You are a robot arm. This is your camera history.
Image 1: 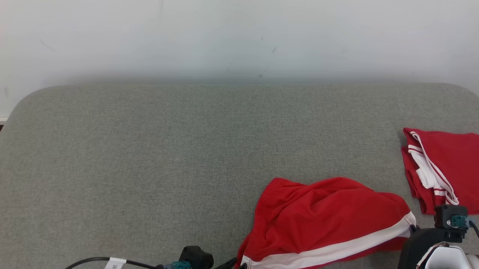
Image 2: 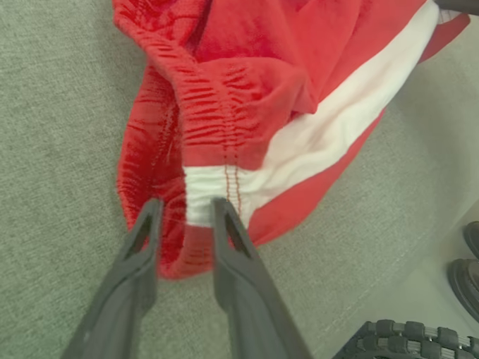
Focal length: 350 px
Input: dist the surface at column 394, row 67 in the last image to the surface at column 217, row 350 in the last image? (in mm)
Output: 182 mm
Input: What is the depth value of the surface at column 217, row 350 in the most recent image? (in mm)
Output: 135 mm
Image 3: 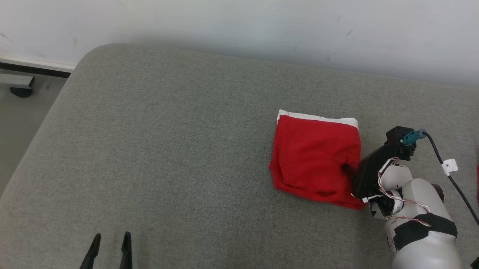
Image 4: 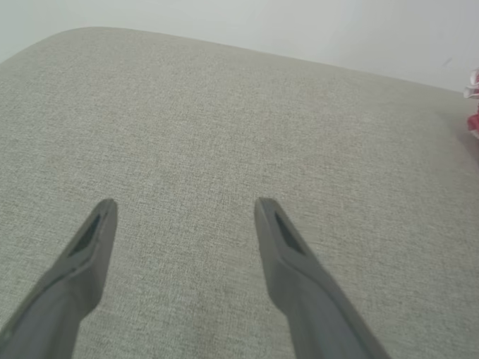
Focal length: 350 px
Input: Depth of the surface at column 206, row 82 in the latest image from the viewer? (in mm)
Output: 346 mm
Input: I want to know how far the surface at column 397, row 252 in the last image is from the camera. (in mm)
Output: 221 mm
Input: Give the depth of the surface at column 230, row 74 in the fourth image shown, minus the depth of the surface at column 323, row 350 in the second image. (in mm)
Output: 210 mm
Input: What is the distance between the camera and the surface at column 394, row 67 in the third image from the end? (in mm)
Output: 215 mm
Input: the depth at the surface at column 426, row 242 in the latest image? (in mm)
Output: 232 mm
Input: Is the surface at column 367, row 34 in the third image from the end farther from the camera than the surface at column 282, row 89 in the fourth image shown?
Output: no
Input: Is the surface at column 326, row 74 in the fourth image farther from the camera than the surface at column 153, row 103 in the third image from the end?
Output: yes
